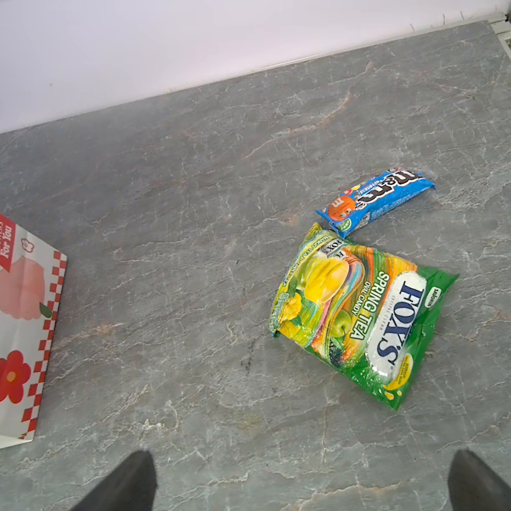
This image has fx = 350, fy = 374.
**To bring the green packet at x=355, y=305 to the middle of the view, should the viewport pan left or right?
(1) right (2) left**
1

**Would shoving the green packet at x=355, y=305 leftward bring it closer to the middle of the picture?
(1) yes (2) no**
1

